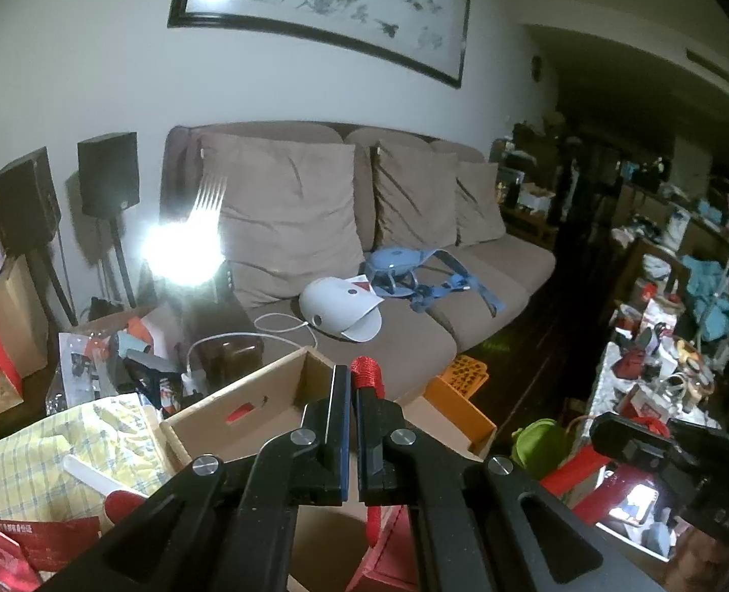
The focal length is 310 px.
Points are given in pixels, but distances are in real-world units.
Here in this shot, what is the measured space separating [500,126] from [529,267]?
57.01 inches

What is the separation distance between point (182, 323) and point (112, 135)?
587 millimetres

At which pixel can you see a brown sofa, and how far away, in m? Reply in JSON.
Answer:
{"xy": [404, 324], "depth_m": 0.909}

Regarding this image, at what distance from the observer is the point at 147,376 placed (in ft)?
1.841

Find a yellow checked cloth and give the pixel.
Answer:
(50, 466)

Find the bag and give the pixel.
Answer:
(384, 567)

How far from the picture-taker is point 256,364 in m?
0.516

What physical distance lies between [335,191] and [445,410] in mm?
777

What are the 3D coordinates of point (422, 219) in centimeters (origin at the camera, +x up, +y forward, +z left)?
(32.6, 131.1, -24.9)

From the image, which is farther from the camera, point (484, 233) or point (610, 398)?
point (484, 233)

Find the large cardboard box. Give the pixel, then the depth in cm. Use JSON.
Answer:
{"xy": [252, 400], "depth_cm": 40.3}

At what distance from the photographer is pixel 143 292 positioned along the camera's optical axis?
964 mm

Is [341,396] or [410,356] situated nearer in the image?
[341,396]

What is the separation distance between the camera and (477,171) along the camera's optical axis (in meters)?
1.610

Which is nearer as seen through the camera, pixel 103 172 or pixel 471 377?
pixel 103 172

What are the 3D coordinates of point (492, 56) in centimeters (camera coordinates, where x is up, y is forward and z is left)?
(178.3, 170.8, -97.6)

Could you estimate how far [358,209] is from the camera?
3.887 feet

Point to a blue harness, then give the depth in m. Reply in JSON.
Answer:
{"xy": [404, 273], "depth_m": 1.055}

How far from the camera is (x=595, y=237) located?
3.156 metres

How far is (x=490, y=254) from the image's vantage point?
4.983 ft

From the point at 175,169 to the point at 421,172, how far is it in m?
0.976

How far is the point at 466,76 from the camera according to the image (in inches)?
63.80
